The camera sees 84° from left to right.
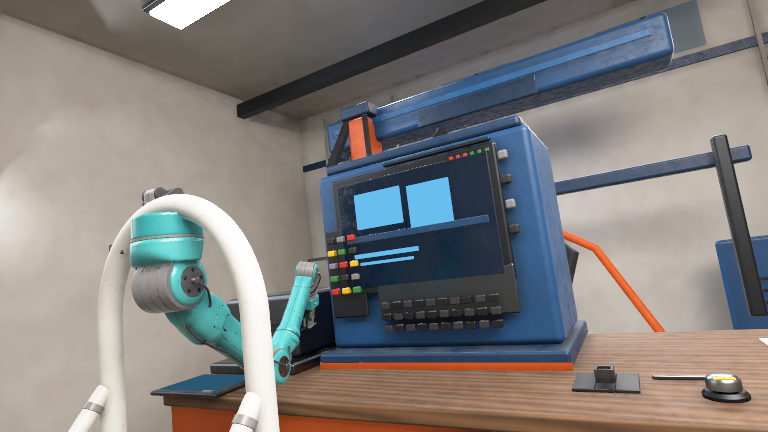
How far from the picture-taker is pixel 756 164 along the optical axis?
329.0 cm

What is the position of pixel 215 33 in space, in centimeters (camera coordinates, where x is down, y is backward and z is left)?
(-149.1, -348.1, 137.6)

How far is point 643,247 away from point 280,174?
151.45 inches

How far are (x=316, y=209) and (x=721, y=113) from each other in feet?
13.602

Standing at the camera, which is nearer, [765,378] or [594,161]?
[765,378]

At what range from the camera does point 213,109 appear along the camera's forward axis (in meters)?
4.415

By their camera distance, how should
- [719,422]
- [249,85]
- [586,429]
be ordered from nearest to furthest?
1. [719,422]
2. [586,429]
3. [249,85]

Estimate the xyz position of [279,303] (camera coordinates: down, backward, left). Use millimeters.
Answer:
(388, -1892, 464)

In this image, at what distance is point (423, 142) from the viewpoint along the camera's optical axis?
1748mm

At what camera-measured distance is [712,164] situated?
2671 millimetres

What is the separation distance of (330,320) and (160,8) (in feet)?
8.293

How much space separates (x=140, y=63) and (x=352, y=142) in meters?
2.061

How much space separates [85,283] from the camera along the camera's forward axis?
10.233ft

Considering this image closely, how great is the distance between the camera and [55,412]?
2836mm

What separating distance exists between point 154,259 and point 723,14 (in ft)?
14.583

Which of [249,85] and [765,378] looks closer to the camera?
[765,378]

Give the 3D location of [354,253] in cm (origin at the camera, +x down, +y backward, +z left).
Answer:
(15.8, -179.6, 12.4)

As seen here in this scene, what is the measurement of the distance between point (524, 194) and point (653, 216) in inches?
108.55

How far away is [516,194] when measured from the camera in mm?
1521

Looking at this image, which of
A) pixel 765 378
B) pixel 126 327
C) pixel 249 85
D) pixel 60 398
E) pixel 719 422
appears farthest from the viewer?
pixel 249 85

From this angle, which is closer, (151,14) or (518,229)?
(518,229)

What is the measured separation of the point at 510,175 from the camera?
151.0 centimetres

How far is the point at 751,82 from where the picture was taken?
10.922 feet
